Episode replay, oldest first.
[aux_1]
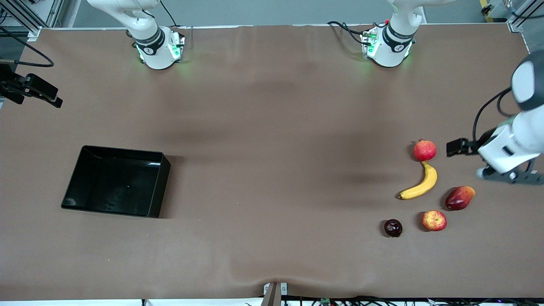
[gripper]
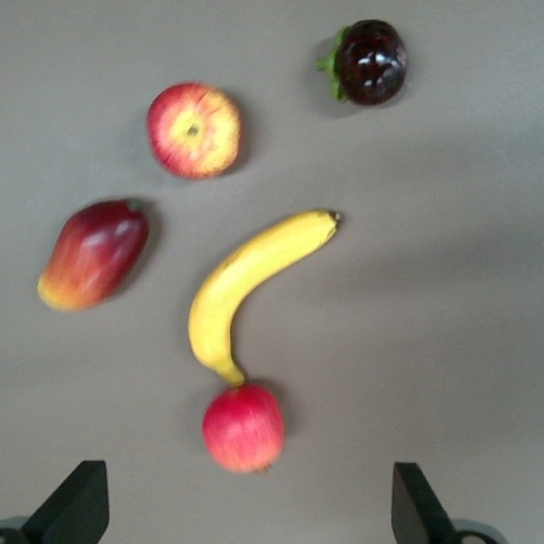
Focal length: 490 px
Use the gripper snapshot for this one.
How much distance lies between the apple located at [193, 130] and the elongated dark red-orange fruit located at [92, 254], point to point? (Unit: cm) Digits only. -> 13.5
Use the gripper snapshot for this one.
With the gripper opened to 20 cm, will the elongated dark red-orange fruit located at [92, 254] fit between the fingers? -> Yes
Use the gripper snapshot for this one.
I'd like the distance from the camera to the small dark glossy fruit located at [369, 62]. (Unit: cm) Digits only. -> 36.1
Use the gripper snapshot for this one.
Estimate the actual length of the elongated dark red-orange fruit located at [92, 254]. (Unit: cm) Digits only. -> 11.5
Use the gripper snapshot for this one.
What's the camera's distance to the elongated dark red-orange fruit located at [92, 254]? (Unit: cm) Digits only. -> 41.0
